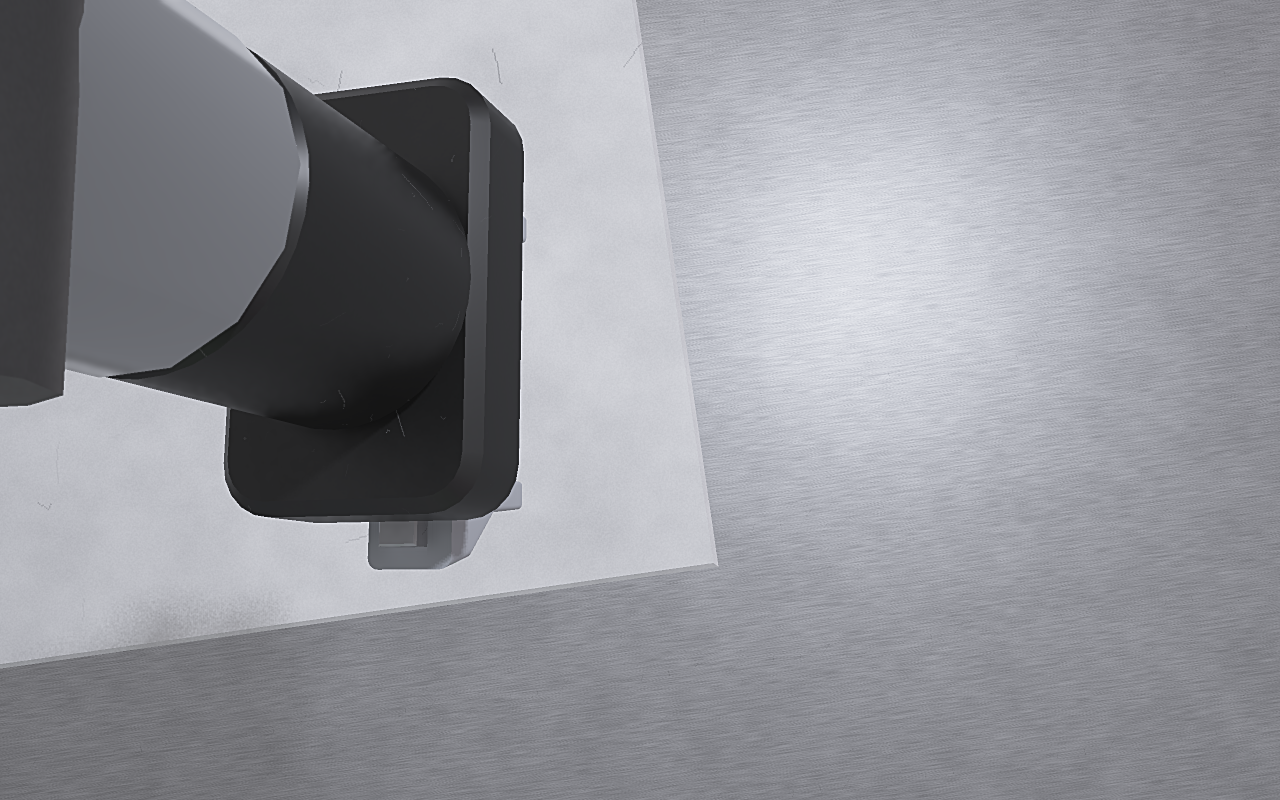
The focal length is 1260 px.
Distance of the point at (x=595, y=631) from the lens? Give it in feet.
4.7
Which one is farther, camera-wise: the point at (x=864, y=535) or the point at (x=411, y=422)?
point at (x=864, y=535)
Check whether the distance from the camera to the point at (x=1050, y=85) exceeds 2 ft.
Yes.
